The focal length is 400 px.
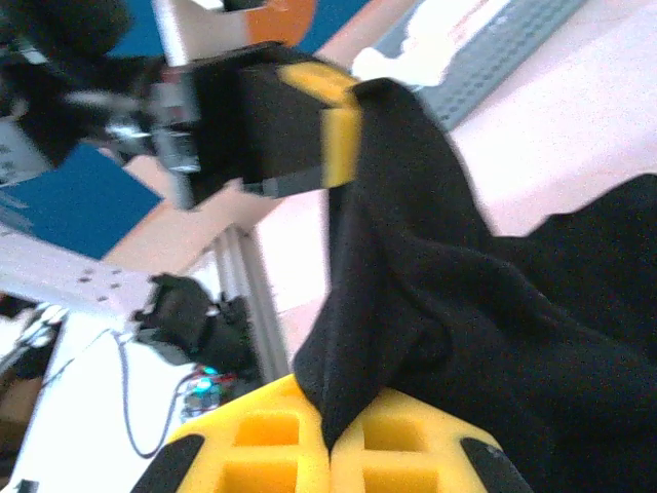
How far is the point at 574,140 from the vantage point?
407 millimetres

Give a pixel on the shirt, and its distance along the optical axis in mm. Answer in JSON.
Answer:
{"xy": [359, 380], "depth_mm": 77}

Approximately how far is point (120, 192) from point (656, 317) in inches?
28.22

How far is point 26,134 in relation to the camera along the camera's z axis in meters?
0.222

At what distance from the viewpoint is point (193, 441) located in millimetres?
62

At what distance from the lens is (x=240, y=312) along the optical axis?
1.910ft

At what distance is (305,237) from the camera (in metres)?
0.604

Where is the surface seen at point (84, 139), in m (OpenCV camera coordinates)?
(-0.147, -0.065, 0.243)

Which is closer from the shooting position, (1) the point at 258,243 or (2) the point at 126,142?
(2) the point at 126,142

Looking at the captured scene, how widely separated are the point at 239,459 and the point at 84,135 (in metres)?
0.242

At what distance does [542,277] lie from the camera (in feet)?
1.003

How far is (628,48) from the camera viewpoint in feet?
1.414

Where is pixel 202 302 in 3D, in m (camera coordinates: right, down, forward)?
(-0.145, 0.065, 0.472)

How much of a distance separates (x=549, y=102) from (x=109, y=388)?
0.806 m

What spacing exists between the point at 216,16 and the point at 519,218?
1.079 ft

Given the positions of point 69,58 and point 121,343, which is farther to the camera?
point 121,343

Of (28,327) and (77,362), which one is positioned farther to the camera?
(28,327)

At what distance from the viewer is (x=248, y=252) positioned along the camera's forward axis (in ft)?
2.254
